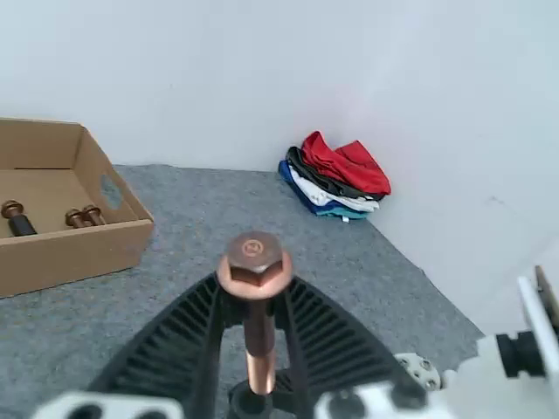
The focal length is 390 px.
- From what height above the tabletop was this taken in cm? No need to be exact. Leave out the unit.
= 32
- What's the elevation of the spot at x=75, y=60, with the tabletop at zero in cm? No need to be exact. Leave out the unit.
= 13
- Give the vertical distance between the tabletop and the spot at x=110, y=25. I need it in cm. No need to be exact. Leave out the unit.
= 18
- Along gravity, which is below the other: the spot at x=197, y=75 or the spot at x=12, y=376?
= spot at x=12, y=376
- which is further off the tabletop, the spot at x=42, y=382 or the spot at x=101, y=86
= spot at x=101, y=86
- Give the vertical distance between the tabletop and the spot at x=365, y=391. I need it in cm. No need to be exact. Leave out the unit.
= 26
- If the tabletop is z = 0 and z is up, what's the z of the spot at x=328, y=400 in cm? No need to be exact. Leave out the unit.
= 26
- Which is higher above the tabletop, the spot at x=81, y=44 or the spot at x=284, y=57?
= spot at x=284, y=57
